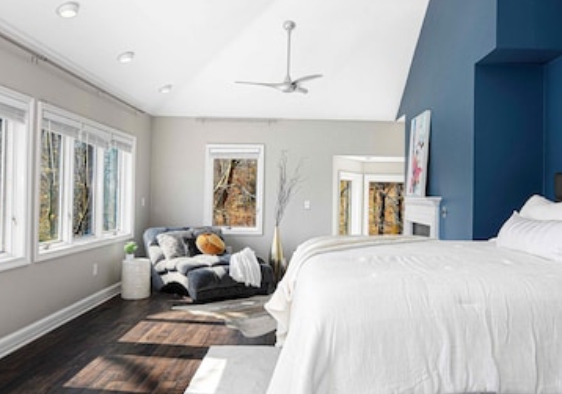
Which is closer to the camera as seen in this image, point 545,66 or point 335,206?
point 545,66

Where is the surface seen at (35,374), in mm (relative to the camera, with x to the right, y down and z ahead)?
(-1587, 1153, 3265)

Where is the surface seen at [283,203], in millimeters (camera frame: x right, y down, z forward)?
(52, 89, 7048)

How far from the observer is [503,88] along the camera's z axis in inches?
141

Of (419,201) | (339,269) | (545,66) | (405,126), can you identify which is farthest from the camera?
(405,126)

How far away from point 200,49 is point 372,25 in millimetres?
1973

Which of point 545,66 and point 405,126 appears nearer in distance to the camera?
point 545,66

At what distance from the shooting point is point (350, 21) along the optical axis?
212 inches

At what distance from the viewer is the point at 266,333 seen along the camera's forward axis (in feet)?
13.7

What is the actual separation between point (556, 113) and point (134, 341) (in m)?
3.70

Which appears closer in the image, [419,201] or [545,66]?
[545,66]

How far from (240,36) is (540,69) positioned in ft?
10.6

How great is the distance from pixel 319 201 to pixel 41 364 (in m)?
4.34

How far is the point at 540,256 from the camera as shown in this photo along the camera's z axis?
90.3 inches

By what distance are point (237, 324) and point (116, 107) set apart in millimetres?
3055

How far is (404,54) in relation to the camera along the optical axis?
5802 mm

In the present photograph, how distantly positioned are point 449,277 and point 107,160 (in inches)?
196

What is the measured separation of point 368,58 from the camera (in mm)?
5971

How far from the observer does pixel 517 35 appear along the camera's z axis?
3203mm

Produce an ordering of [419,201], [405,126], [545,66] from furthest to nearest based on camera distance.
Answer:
[405,126] > [419,201] > [545,66]

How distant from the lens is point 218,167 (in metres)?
7.16

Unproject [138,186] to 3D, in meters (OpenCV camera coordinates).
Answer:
(-1.91, -0.15, 6.69)

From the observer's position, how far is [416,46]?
220 inches
